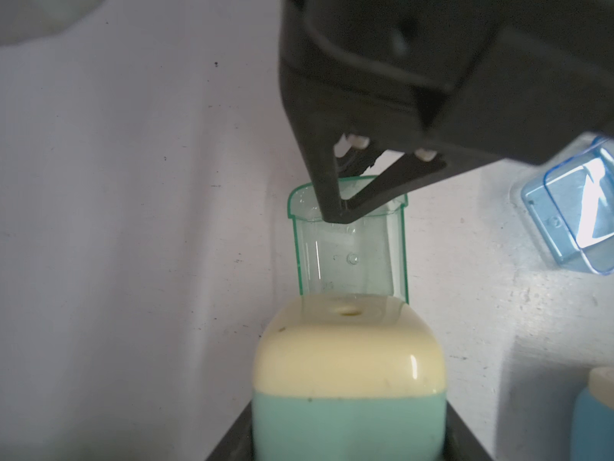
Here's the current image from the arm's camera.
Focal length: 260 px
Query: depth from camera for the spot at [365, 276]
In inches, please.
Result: I'd say 5.7 inches.
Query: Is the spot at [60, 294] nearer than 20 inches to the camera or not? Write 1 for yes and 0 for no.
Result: 1
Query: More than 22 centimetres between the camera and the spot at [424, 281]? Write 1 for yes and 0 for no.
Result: 0
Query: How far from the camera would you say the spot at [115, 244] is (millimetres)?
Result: Approximately 185 millimetres.
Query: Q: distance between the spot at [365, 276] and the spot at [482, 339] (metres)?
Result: Best guess: 0.071 metres.
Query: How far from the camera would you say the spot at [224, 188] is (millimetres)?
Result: I'd say 172 millimetres.
